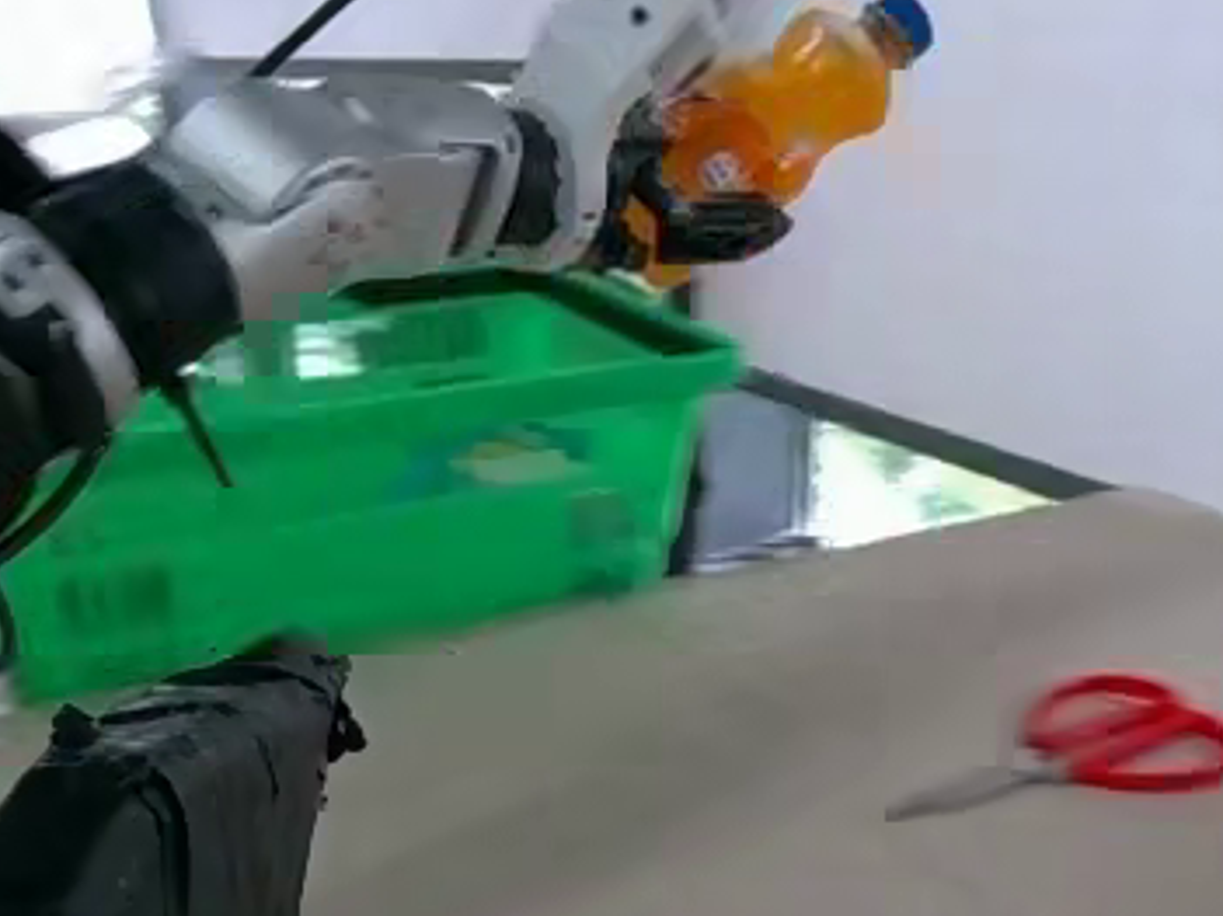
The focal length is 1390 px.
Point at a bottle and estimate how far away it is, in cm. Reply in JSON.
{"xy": [757, 127], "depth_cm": 46.8}
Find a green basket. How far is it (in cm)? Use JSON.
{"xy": [510, 458], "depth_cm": 67.7}
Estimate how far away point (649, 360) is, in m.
0.686
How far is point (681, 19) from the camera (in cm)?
43.9
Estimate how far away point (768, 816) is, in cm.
52.5
